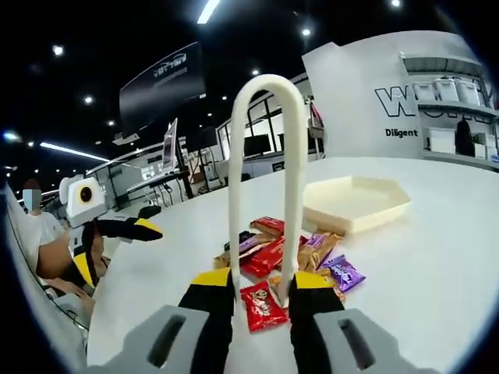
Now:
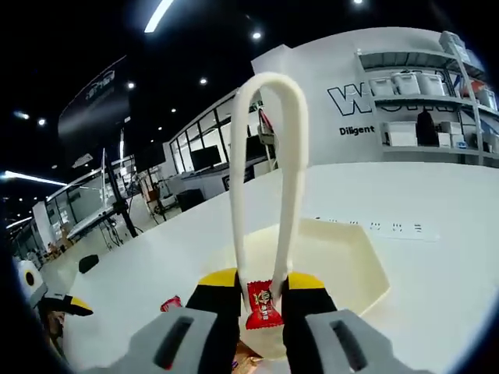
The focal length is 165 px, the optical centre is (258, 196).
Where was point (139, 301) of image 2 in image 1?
[222, 225]
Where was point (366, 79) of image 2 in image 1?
[410, 83]
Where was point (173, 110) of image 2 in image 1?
[224, 97]
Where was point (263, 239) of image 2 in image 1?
[329, 186]
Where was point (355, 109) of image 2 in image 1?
[400, 111]
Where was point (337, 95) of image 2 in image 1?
[383, 96]
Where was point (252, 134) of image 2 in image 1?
hidden
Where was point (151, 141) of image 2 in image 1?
[200, 126]
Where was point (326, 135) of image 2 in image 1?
[373, 134]
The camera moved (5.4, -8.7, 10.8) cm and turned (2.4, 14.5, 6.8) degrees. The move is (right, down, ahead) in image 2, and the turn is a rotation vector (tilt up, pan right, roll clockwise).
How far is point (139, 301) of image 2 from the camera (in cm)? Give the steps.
Match in image 1: (222, 225)
Lens distortion: too large to triangulate
Estimated depth ≈ 17.0 cm
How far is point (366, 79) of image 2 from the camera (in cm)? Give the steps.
Match in image 1: (410, 83)
Lens distortion: too large to triangulate
Estimated depth ≈ 109.9 cm
